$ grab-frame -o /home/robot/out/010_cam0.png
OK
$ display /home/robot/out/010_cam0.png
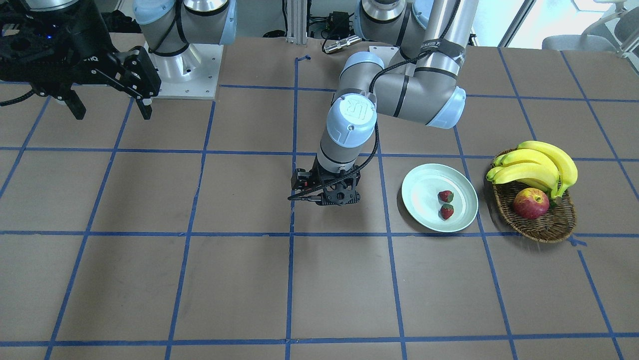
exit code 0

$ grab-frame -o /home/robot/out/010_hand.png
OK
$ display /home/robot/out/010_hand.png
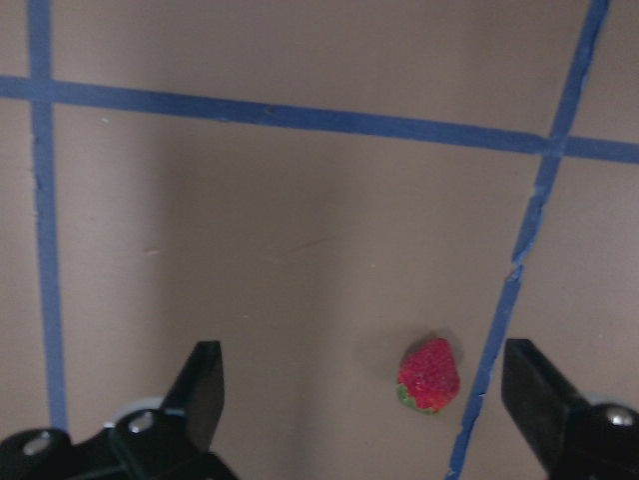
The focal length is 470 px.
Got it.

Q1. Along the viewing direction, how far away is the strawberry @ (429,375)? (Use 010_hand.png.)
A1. 23.9 centimetres

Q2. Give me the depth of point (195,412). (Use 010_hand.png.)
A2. 11.7 centimetres

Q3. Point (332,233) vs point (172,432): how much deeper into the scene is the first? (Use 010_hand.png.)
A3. 13.5 centimetres

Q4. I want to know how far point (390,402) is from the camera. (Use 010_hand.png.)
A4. 27.3 centimetres

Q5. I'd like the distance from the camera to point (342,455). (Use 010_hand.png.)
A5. 28.4 centimetres

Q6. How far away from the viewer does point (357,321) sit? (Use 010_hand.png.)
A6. 25.1 centimetres

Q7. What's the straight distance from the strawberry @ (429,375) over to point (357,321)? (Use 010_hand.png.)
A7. 4.6 centimetres

